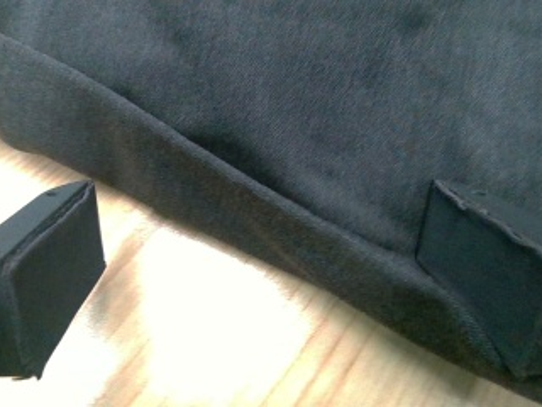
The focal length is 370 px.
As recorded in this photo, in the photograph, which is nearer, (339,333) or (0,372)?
(0,372)

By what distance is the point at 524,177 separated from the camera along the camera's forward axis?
0.378ft

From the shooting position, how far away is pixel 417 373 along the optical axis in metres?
0.121

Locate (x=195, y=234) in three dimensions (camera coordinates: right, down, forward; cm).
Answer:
(-2.5, 1.0, 12.1)

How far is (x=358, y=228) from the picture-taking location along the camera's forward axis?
108mm

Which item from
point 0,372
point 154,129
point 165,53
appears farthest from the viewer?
point 165,53

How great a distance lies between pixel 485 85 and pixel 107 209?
0.139 metres

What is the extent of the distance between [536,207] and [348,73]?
6.7 centimetres

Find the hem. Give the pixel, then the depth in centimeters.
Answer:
[285,229], 10.0 centimeters

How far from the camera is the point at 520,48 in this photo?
0.448 ft

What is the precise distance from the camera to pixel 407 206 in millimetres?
110

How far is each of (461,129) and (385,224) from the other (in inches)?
1.64

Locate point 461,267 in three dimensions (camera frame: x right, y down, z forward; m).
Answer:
(0.043, 0.014, 0.087)

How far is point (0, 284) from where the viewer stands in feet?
0.196

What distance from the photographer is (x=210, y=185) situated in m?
0.100

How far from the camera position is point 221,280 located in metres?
0.121

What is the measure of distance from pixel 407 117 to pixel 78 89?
9.8cm

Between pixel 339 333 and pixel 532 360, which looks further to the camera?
pixel 339 333
